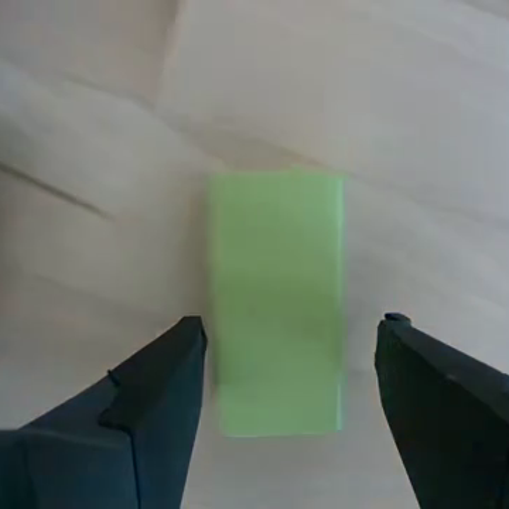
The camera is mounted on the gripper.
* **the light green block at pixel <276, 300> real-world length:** 0.061 meters
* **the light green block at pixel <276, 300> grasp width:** 0.029 meters
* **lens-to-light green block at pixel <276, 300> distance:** 0.103 meters
